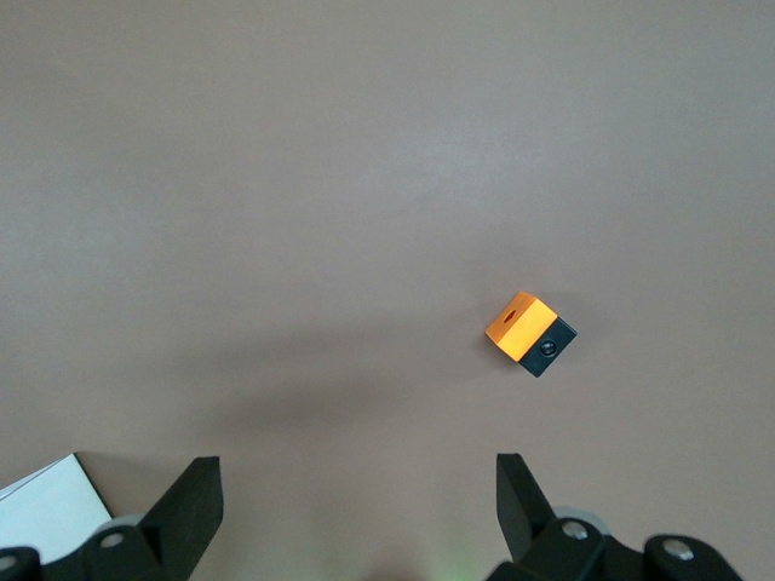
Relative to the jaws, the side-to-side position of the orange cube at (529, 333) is 6.9 in to the right.
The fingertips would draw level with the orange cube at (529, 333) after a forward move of 14.6 in.
